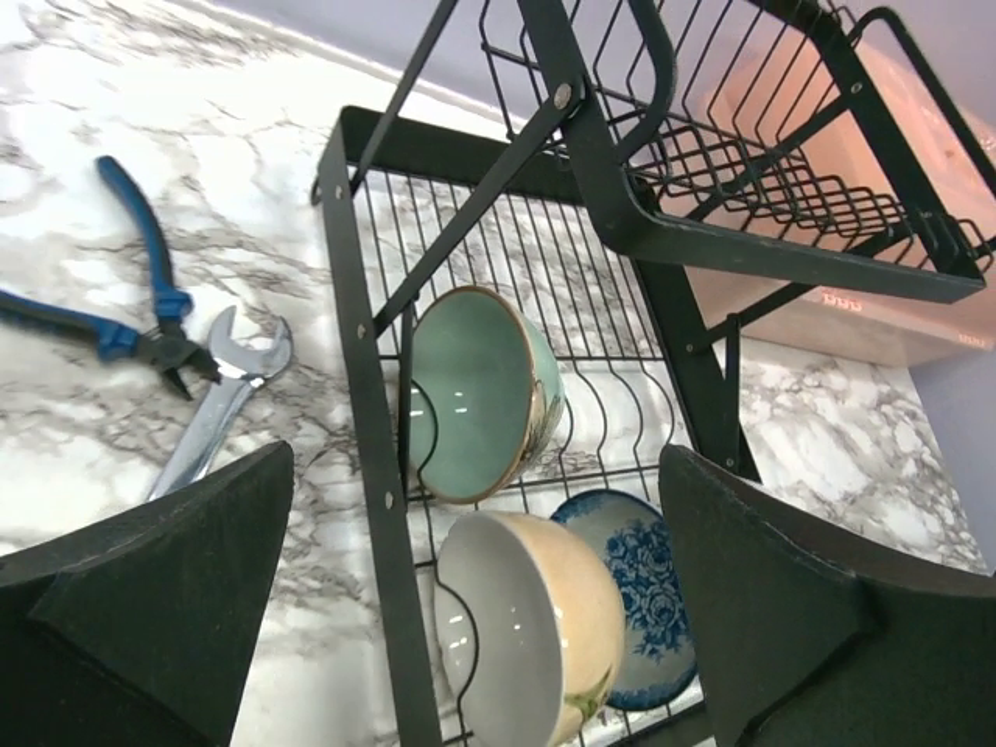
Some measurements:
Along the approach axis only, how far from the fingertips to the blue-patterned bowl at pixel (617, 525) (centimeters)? 9.3 centimeters
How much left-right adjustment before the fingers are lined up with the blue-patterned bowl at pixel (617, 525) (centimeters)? Right 7.7 centimeters
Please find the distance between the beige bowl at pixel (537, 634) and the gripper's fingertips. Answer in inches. 6.8 inches
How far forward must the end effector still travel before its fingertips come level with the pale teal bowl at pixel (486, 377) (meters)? 0.151 meters
